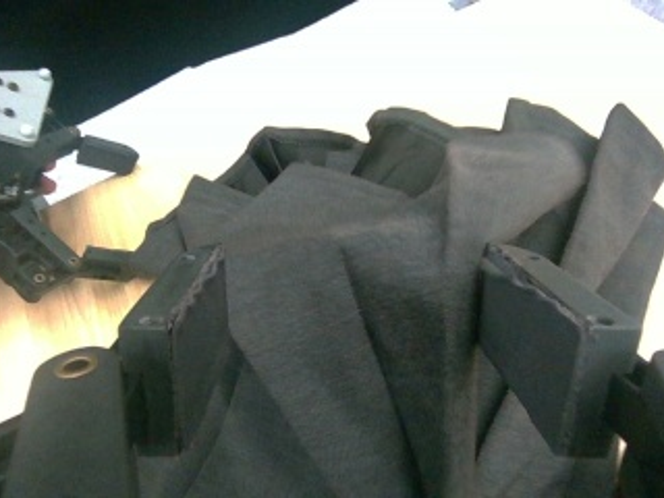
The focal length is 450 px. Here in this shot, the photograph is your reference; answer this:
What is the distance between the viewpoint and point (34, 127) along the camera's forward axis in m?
0.230

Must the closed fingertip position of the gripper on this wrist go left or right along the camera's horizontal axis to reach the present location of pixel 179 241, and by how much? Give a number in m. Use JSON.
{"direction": "left", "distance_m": 0.102}

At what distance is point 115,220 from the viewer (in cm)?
33.4

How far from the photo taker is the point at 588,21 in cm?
39.0

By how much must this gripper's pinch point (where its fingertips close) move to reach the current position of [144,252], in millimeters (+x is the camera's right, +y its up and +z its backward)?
(-125, 4, -173)

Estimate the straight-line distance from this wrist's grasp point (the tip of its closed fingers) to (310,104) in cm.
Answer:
28.9

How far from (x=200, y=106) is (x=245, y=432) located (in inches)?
11.18

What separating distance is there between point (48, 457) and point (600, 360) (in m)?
0.077

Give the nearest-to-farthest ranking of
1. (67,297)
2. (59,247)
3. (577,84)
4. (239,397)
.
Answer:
(239,397) → (59,247) → (67,297) → (577,84)

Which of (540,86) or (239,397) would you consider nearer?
(239,397)

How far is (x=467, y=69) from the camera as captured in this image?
375mm

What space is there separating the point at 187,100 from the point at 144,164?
74mm

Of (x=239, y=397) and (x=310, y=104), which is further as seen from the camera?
(x=310, y=104)

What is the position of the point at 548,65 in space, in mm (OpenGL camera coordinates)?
(175, 148, -369)

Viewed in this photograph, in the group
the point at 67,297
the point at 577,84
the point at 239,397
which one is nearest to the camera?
the point at 239,397

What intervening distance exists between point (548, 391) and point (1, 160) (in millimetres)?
293

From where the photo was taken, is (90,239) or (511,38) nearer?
(90,239)

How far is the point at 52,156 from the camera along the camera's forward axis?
29.5 centimetres

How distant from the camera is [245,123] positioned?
370mm

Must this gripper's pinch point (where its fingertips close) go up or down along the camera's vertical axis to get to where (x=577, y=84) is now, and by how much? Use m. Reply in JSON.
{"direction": "up", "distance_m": 0.135}

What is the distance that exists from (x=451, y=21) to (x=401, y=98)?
10.6 cm

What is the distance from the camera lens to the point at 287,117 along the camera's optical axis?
0.368 meters

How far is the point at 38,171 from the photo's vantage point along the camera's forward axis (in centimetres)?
28.2

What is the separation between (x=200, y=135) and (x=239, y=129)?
3.3 cm

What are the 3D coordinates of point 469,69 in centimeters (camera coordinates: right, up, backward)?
(11.3, 14.8, -37.5)

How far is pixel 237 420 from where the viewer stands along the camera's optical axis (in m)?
0.208

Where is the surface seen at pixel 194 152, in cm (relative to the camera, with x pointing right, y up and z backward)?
(-11.1, 7.8, -35.9)
